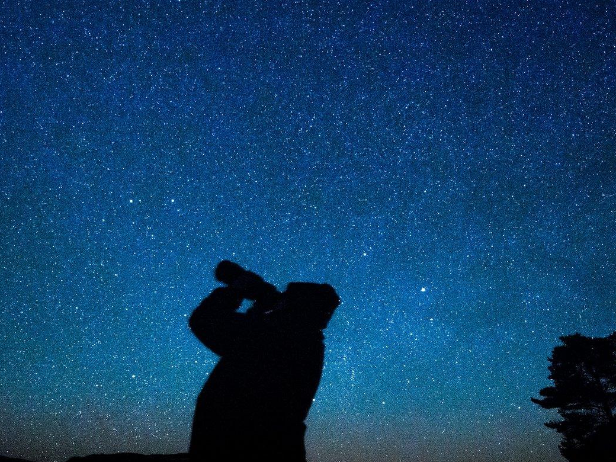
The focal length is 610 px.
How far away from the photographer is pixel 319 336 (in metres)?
7.48

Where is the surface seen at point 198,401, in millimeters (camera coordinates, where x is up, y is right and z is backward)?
(-1949, -1262, -6816)

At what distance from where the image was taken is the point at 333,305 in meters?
7.57

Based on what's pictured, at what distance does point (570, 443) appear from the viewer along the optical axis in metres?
34.9

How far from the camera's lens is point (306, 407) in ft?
23.5

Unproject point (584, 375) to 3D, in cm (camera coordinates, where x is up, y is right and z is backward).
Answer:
(-840, 1585, -3583)

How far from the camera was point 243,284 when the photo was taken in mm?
7208

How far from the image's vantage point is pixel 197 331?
7.01 metres

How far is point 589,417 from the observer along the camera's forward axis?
34951mm

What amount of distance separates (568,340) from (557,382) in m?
2.50

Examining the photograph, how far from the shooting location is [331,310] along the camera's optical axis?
24.8ft

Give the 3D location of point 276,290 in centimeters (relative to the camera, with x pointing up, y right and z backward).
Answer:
(-75, -41, -757)

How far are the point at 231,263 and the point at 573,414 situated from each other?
33.8 m

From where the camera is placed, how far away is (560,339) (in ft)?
120
